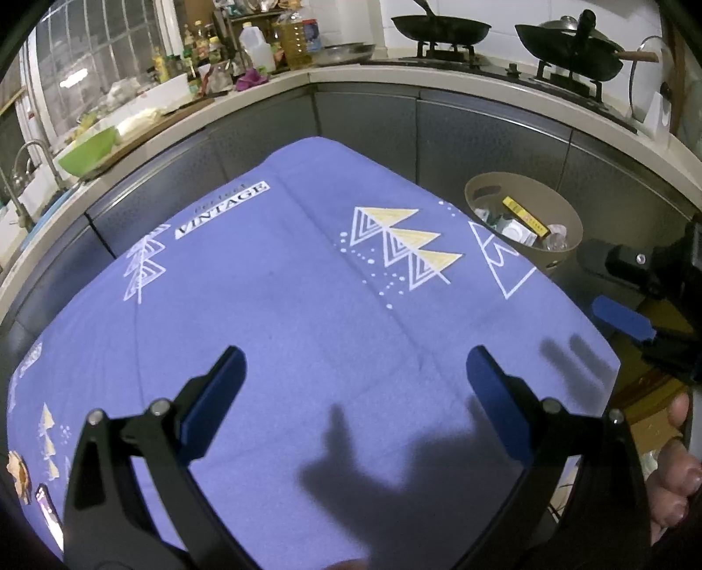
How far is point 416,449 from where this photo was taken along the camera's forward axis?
16.4 cm

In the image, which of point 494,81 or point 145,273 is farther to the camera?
point 494,81

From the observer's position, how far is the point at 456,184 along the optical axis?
2.100 ft

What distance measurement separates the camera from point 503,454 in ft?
0.484

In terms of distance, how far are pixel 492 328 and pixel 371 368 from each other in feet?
0.364

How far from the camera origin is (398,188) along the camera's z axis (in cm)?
34.0

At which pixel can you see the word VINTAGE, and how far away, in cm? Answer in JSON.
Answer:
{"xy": [223, 210], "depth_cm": 37.0}

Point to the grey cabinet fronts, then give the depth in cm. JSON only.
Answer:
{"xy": [474, 127], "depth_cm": 50.1}

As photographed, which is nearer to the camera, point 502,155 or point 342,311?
point 342,311

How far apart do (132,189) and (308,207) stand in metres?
0.499

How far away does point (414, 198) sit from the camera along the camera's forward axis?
0.324m

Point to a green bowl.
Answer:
[88,149]

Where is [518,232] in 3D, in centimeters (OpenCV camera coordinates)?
(22.4, -6.4, 32.1)

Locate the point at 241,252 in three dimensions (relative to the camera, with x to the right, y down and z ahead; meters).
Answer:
(-0.136, -0.031, 0.303)

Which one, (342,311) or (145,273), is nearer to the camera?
(342,311)

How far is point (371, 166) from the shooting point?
38.2cm

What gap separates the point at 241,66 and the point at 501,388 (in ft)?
3.833

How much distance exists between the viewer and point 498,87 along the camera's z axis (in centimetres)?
38.6

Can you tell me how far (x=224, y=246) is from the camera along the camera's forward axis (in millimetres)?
315

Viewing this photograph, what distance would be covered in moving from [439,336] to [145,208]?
2.284ft
